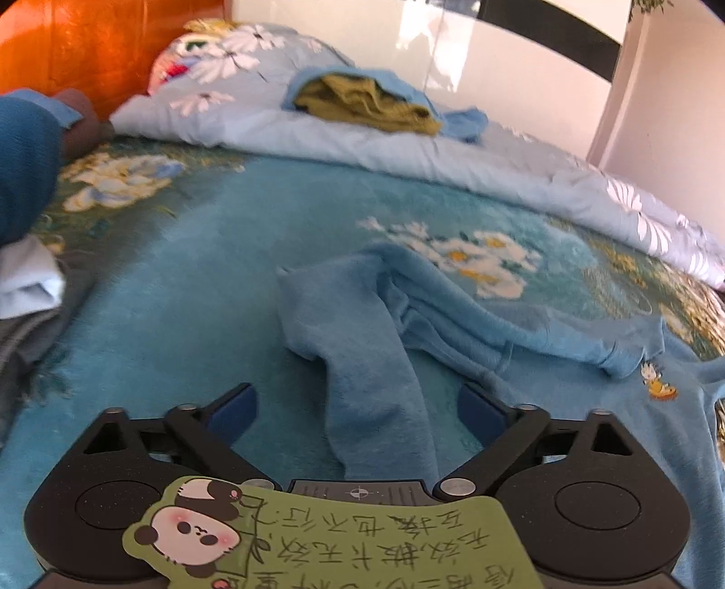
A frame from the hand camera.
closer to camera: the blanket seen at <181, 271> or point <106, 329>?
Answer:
Closer: point <106, 329>
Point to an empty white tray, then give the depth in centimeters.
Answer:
I don't see the empty white tray anywhere in the frame.
